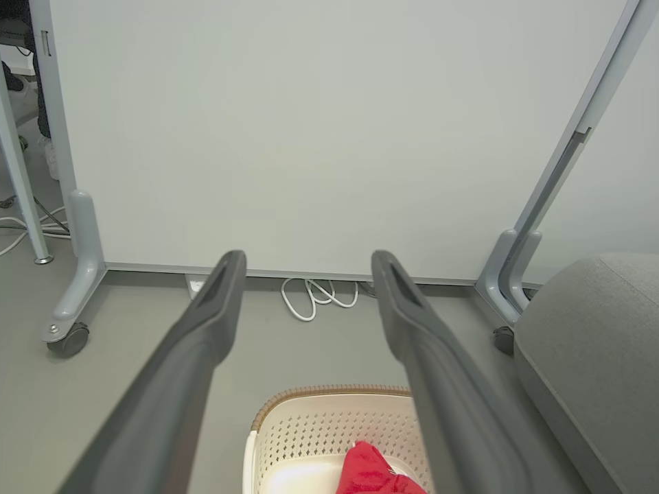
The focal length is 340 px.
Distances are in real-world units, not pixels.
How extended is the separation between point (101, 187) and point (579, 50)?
93.4 cm

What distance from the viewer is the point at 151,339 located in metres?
0.650

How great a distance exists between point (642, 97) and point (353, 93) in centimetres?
62.1

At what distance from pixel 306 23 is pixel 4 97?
60.9 centimetres

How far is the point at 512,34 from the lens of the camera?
577 millimetres

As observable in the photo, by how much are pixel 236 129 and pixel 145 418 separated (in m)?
0.597

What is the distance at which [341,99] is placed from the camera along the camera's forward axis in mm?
590

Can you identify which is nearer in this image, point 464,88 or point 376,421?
point 376,421

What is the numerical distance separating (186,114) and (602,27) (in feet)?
2.539

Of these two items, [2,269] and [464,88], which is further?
[2,269]

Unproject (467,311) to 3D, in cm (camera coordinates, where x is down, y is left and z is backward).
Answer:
(17.3, -37.4, -92.2)

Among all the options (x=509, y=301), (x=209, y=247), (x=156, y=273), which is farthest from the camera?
(x=509, y=301)

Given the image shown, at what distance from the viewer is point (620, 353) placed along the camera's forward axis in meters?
0.477

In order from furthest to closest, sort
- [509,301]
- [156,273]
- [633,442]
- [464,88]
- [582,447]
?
1. [509,301]
2. [156,273]
3. [464,88]
4. [582,447]
5. [633,442]

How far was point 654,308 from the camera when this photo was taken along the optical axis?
0.463m

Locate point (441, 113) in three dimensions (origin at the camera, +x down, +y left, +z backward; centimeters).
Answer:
(-25.6, -21.4, -63.6)

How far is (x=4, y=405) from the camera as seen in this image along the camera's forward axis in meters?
0.490

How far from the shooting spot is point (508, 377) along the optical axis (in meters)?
0.748

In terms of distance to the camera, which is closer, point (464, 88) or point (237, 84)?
point (237, 84)

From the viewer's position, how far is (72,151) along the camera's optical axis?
1.834 feet

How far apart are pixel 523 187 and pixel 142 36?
2.636ft

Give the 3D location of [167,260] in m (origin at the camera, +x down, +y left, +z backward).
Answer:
(0.029, 0.351, -0.714)

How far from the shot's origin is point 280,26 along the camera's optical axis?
512 mm
